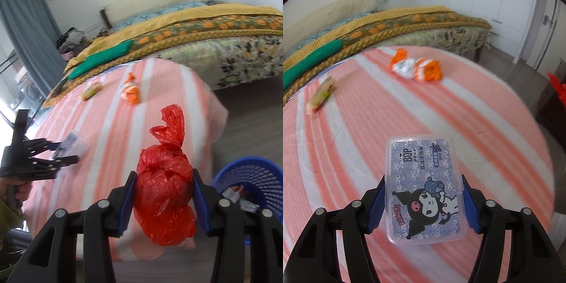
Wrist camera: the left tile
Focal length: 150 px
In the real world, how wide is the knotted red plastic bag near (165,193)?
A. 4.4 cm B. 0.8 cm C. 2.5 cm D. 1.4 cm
A
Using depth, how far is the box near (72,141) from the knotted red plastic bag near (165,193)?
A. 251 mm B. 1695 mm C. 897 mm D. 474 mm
A
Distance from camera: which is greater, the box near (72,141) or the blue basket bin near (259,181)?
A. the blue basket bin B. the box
A
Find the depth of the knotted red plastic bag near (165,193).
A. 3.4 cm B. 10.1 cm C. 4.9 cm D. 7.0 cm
B
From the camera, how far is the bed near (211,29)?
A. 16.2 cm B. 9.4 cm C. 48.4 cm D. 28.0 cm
C
